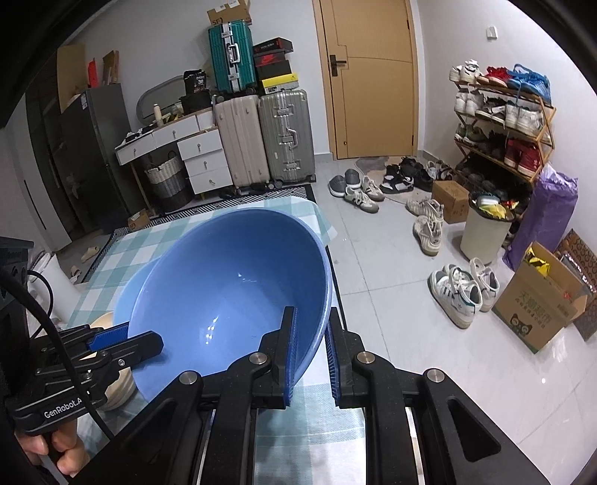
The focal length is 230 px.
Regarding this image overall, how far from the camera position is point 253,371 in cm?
7.4

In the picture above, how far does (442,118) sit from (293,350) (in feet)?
8.734

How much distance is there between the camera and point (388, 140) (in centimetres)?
235.9

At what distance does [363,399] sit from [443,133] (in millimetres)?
2656

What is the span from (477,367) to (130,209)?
9.938 feet

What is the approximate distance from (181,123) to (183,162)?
491 millimetres

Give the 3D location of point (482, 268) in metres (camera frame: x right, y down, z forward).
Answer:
(0.795, 0.052, 0.831)

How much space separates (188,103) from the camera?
137.0cm

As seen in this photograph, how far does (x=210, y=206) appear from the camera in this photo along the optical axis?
184.2 centimetres

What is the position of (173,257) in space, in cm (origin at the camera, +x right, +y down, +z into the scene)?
(-12.9, 0.0, 18.9)

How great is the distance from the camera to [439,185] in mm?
1413

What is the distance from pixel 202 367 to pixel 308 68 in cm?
249.9

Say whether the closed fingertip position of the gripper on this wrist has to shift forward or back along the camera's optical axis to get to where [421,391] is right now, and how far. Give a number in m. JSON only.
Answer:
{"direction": "back", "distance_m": 0.064}

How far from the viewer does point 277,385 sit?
0.071m

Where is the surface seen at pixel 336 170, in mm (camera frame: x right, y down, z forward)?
(263, -858, 2133)

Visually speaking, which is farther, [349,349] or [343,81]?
[343,81]

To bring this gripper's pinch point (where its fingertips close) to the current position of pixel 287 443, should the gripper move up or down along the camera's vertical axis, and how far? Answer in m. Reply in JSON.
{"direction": "down", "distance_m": 0.202}

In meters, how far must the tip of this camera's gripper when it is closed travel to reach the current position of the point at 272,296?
0.078

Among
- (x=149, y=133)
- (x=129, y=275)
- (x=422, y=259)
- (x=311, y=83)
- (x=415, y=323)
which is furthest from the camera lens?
(x=311, y=83)

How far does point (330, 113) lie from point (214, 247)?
245.1 centimetres

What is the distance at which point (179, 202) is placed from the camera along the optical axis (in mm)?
1928

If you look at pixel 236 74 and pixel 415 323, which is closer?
pixel 415 323

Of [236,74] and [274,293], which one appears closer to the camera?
[274,293]

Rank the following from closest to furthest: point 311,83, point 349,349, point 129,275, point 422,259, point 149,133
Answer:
point 349,349 → point 129,275 → point 422,259 → point 149,133 → point 311,83

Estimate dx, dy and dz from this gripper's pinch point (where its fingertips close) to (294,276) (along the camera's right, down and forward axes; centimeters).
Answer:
(-1.4, -2.1, 5.4)

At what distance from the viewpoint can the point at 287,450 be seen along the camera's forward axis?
0.212 meters

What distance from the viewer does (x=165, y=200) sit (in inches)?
73.15
